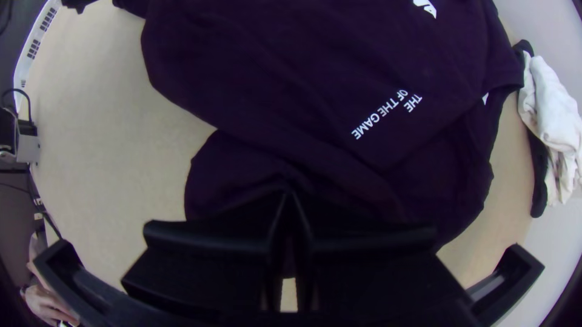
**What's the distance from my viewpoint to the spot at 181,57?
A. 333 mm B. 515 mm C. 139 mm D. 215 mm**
C.

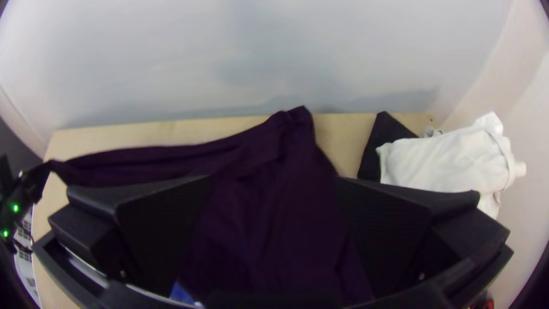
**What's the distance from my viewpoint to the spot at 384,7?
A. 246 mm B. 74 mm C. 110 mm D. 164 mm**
A.

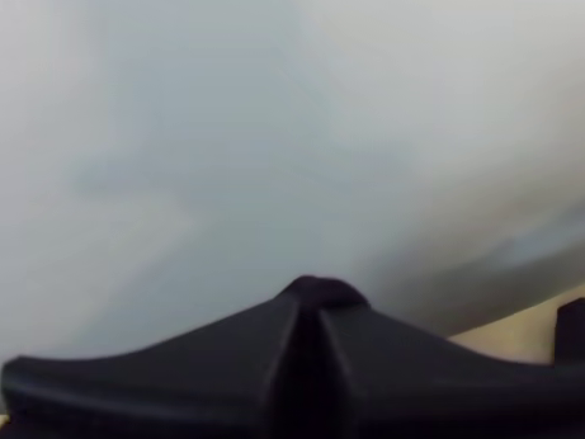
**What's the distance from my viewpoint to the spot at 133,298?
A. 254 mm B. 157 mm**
A.

